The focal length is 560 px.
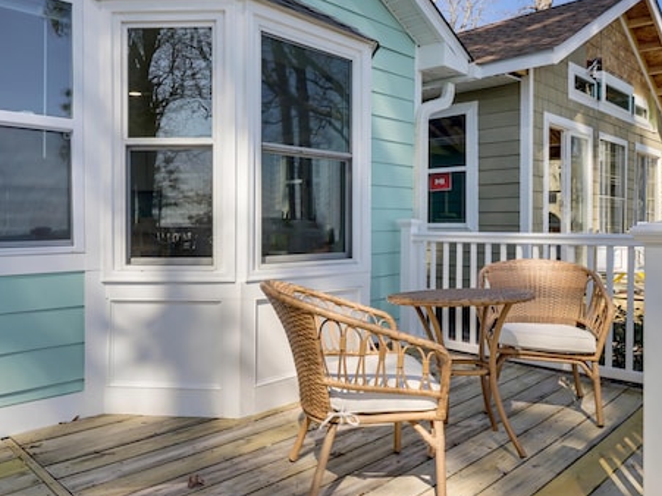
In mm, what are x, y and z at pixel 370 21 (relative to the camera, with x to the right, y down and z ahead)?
(296, -1723, 4260)

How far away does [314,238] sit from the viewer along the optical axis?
3571mm

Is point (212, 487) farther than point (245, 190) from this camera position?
No

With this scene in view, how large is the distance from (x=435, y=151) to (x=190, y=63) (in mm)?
3954

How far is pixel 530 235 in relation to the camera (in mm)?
4095

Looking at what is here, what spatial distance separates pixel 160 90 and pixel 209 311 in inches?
49.5

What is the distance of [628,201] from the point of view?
840cm

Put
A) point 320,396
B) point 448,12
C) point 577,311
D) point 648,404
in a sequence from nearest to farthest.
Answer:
1. point 648,404
2. point 320,396
3. point 577,311
4. point 448,12

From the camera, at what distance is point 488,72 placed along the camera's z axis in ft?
18.5

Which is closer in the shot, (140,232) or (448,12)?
(140,232)

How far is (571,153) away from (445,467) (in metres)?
5.54

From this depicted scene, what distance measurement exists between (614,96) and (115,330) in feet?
23.8

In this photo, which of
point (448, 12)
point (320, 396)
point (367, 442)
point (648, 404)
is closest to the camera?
point (648, 404)

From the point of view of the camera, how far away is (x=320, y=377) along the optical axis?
6.81 feet

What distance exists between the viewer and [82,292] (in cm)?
292

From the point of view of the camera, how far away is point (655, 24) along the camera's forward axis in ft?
26.1

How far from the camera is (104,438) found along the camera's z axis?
2705 mm

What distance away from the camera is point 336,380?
2.10m

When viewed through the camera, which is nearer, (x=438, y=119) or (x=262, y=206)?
(x=262, y=206)

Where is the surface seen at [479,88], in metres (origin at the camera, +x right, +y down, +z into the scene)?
(1.59, -1.72, 6.14)

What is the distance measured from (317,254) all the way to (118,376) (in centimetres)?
140

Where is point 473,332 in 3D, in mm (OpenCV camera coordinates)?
(1084, 645, 4375)

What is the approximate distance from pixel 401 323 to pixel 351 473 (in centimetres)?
217
